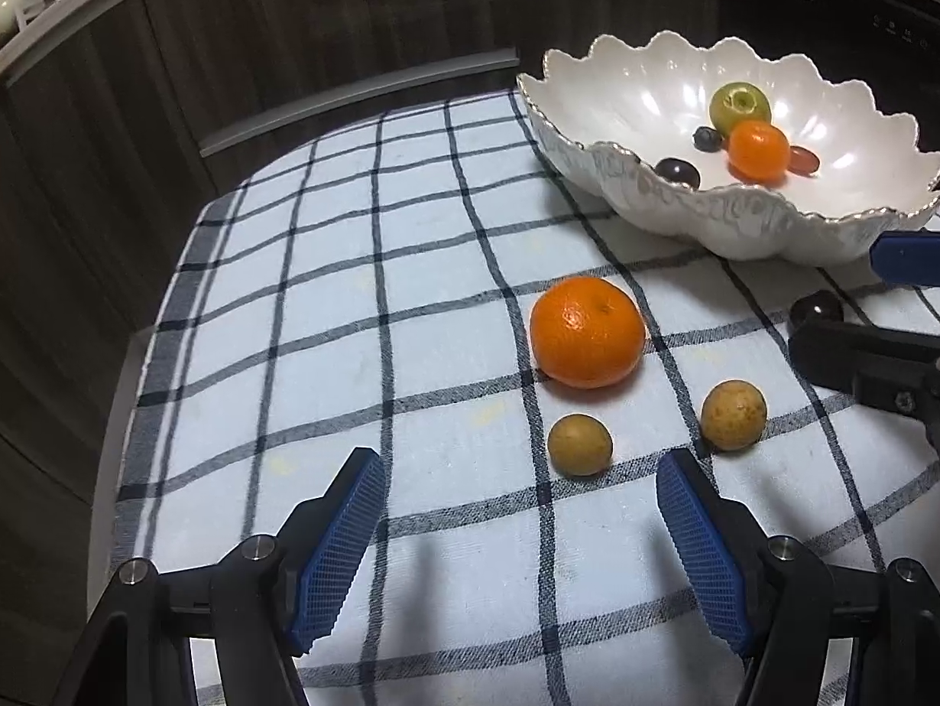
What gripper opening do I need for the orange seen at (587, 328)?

45 millimetres.

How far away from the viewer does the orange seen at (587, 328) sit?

172 millimetres.

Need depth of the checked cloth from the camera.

125 millimetres.

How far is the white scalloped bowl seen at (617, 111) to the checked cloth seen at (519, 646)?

352 millimetres.

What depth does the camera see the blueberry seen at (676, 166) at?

252 millimetres.

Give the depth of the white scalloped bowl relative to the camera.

333 millimetres.

